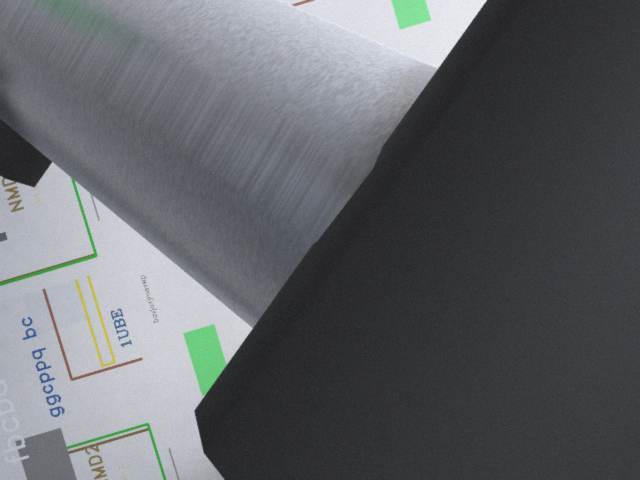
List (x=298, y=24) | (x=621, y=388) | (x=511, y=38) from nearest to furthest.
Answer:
(x=621, y=388) → (x=511, y=38) → (x=298, y=24)

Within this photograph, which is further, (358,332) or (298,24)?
(298,24)

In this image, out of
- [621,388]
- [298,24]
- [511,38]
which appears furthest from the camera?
[298,24]

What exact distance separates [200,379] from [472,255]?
0.462m

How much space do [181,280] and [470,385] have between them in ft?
1.506

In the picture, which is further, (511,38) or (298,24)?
(298,24)

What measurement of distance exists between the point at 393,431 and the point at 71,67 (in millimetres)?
160

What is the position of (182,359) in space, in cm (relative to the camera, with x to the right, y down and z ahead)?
(-7.9, 6.9, 61.1)

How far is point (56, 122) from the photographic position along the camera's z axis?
29.0 centimetres

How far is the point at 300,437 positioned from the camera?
17.1cm

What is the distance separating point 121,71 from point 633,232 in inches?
5.93

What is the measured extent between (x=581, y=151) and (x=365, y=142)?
0.054 metres

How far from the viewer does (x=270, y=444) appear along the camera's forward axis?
0.175 metres

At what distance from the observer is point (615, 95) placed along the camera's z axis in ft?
0.535

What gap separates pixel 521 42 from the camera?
0.178 metres

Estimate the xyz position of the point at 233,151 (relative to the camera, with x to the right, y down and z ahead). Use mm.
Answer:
(-19, -19, 228)

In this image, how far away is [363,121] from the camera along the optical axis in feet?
0.694

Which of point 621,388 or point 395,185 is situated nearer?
point 621,388

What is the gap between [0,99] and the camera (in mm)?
326

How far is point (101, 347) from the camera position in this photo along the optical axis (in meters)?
0.610

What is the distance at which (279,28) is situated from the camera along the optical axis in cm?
25.0

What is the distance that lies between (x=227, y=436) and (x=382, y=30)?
17.72 inches

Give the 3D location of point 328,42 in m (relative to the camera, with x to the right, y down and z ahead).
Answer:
(0.002, -0.045, 0.242)
